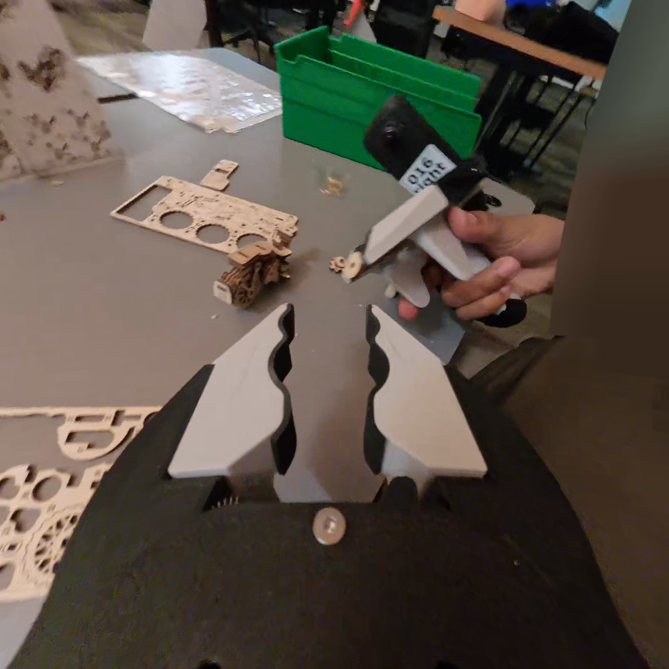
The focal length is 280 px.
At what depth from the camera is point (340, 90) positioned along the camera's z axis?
37.3cm

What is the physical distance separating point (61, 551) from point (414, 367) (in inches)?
7.81

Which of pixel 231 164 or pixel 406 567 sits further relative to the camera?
pixel 231 164

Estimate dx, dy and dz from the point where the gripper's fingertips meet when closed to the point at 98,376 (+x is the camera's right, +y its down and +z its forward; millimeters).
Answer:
(-163, 44, 41)

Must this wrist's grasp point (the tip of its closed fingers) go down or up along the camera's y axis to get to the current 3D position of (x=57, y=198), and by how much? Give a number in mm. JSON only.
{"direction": "up", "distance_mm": 122}

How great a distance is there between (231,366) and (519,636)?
0.086 m

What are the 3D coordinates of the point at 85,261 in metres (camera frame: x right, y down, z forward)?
(-0.218, -0.064, 0.245)

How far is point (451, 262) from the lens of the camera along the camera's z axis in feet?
0.544

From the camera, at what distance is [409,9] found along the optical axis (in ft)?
7.714

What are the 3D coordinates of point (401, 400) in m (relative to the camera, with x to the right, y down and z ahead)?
(0.019, 0.019, 0.080)

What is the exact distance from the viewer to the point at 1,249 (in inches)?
9.30

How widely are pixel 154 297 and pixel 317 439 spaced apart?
7.11 inches

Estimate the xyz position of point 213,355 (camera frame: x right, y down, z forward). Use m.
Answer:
(-0.094, 0.017, 0.218)

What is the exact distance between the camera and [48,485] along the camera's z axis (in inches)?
6.17

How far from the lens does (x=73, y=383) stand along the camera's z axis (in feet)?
0.618

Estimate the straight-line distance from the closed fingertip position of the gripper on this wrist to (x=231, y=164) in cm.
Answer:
33.1

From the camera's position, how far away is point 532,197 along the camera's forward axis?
2.190 m

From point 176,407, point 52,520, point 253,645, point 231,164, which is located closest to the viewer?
point 253,645

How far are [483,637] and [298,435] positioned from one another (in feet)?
0.546

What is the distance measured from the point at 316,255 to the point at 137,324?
177 millimetres

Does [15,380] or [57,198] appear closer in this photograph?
[15,380]

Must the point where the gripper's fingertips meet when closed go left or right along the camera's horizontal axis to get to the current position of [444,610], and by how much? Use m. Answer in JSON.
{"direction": "right", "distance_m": 0.016}

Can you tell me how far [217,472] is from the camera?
62 mm

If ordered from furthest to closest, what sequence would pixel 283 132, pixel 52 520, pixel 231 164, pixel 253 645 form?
pixel 283 132 > pixel 231 164 > pixel 52 520 > pixel 253 645

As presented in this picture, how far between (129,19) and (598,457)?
4.651 meters

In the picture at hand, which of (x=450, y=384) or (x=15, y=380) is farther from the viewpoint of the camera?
(x=15, y=380)

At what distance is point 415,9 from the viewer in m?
2.345
